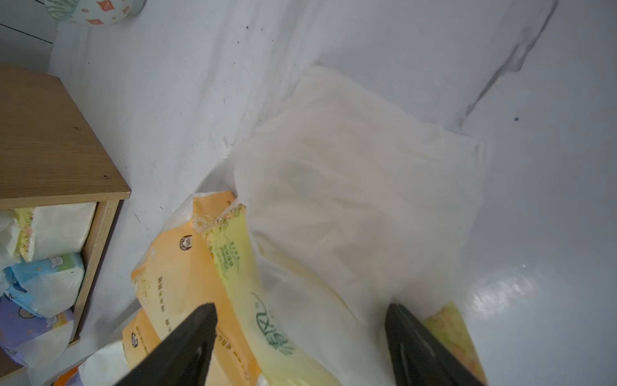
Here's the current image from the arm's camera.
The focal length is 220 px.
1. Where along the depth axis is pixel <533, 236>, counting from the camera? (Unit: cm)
10.5cm
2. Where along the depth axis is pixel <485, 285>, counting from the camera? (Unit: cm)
11.5cm
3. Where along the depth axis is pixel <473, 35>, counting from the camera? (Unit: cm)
10.7cm
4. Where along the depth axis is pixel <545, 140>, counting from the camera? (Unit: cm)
9.9cm
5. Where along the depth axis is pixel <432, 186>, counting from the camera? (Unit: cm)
11.0cm
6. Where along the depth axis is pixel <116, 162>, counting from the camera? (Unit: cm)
27.5cm
